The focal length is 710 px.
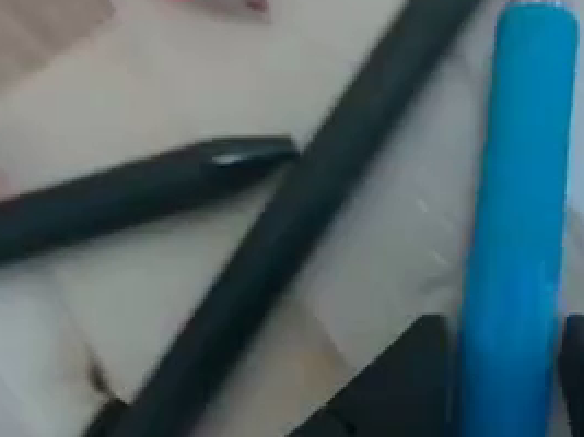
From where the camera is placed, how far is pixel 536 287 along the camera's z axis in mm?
97

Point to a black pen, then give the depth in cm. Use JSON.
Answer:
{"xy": [296, 210], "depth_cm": 10.6}

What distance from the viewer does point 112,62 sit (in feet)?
0.401

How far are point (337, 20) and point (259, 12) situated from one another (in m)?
0.013

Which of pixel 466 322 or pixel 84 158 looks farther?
pixel 84 158

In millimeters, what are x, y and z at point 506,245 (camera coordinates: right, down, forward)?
(31, 4, 98)

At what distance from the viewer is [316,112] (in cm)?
11.5

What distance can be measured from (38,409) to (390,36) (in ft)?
0.256

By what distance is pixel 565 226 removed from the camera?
0.344ft

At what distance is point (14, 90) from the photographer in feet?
0.409

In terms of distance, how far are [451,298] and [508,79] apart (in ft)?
0.112

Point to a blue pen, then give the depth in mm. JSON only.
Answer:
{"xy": [519, 202], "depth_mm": 98}

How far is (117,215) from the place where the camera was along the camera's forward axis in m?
0.111

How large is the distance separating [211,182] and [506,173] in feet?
0.143

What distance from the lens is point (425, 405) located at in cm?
7.6

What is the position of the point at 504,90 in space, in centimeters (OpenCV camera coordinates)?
(3.1, -1.9, 10.2)

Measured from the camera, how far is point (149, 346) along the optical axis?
0.115 metres
